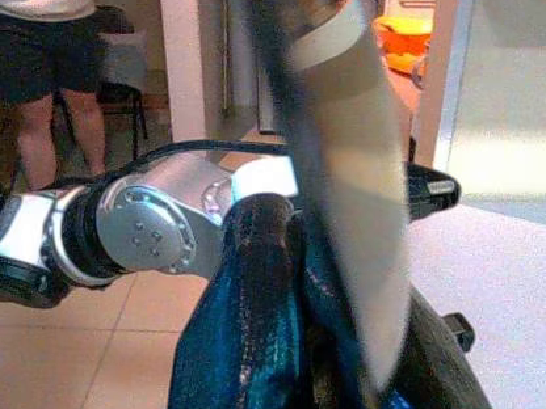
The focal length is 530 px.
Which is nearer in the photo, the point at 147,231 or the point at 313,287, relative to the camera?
the point at 313,287

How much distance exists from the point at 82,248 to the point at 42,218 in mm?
37

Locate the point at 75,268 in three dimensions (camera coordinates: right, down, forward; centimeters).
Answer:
(-12.1, 3.9, 32.2)

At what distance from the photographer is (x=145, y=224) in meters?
0.278

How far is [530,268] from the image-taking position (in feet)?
1.860

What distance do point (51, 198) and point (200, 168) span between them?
0.353 feet

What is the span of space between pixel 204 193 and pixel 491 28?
1.586 feet

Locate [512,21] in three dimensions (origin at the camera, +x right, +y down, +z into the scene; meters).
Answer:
(0.272, -0.209, 0.604)

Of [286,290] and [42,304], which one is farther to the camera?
[42,304]

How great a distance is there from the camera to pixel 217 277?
0.072m

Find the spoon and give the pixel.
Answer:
(343, 140)

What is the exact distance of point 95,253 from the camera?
0.310 meters

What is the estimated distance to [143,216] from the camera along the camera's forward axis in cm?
27.6

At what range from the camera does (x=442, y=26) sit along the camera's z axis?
0.656m

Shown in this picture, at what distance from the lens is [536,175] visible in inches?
27.04

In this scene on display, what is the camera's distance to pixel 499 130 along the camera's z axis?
0.666m

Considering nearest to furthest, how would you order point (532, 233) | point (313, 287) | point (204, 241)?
point (313, 287) → point (204, 241) → point (532, 233)

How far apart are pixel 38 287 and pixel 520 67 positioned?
57.2 centimetres
